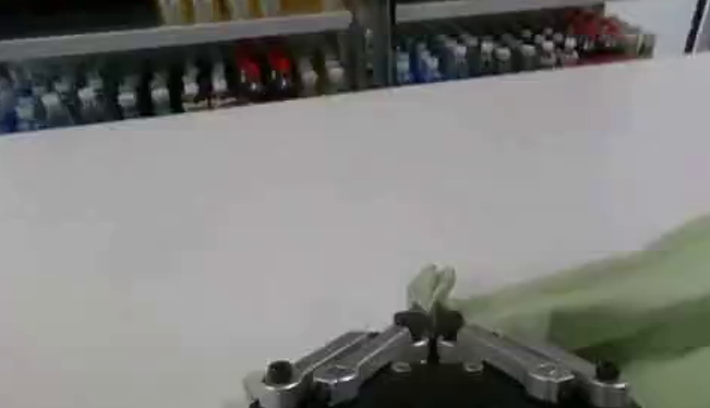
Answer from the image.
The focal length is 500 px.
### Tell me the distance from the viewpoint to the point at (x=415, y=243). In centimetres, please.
Approx. 33.6 centimetres

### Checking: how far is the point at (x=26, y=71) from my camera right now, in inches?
Approx. 52.0 inches

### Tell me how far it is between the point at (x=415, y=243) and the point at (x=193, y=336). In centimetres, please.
Approx. 14.8 centimetres

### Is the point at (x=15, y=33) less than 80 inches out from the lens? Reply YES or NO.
YES

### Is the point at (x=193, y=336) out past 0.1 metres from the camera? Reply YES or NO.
YES

